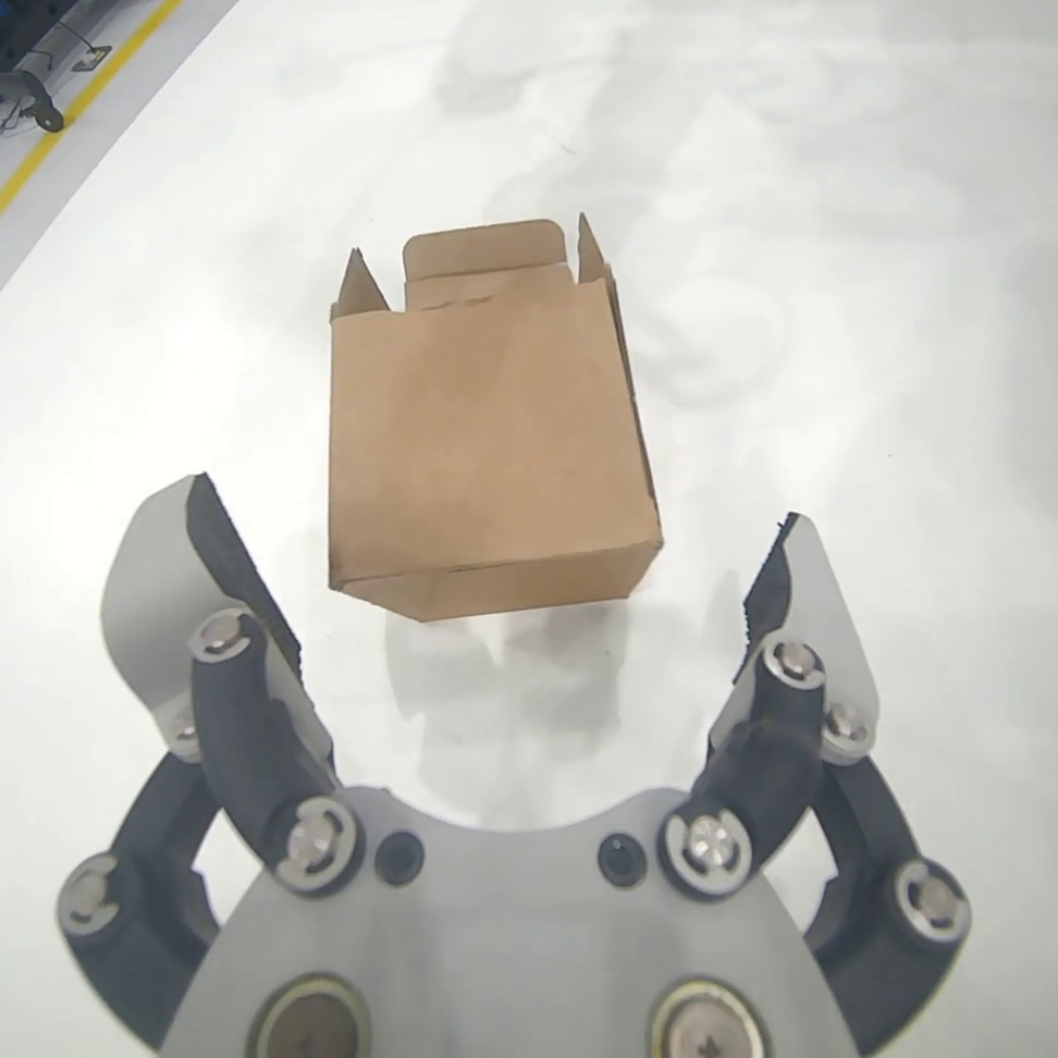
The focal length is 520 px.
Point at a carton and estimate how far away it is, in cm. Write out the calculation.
Position in the image: (489, 453)
Opposite edges: (329, 438), (635, 403)
Size in the image = √((635 - 329)² + (438 - 403)²) = 308 px
Real size ≈ 8.1 cm
Distance = focal length · real size / size in the image = 520 · 8.1 / 308 = 13.7 cm
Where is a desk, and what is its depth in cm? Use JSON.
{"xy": [886, 291], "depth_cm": 23.1}
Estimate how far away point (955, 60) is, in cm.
27.9
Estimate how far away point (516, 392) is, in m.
0.137
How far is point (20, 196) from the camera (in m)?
1.369
